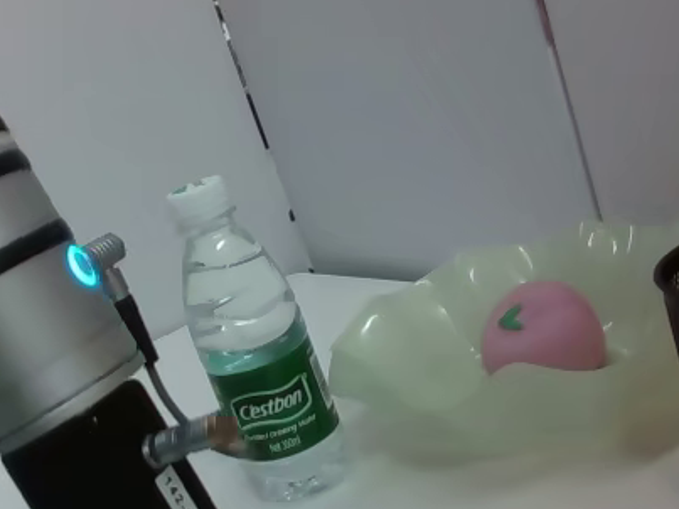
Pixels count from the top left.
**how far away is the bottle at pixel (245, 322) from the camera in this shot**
52.5 centimeters

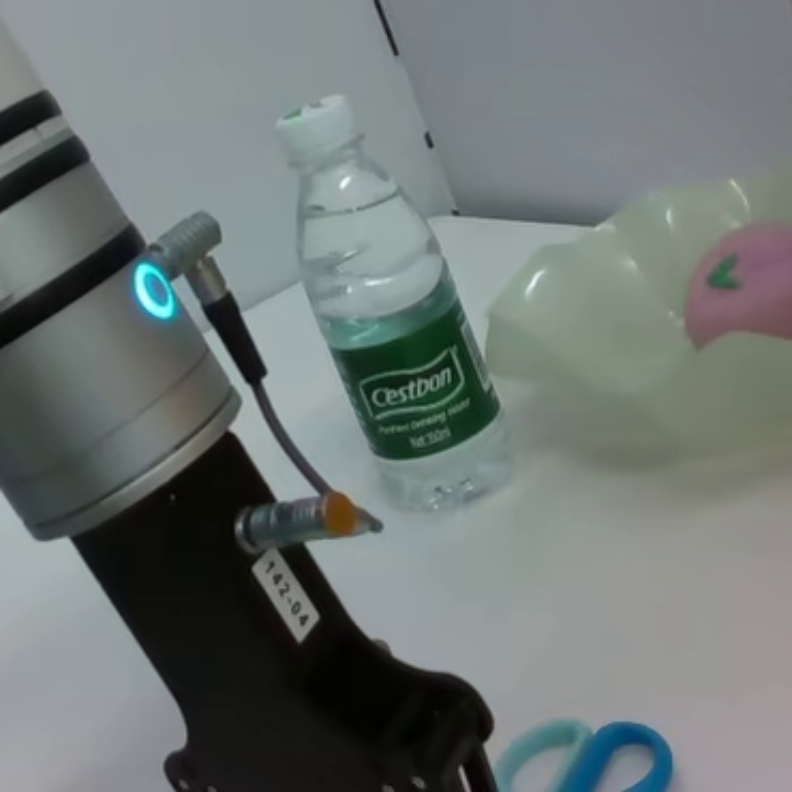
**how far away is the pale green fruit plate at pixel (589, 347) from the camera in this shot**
59.7 centimeters

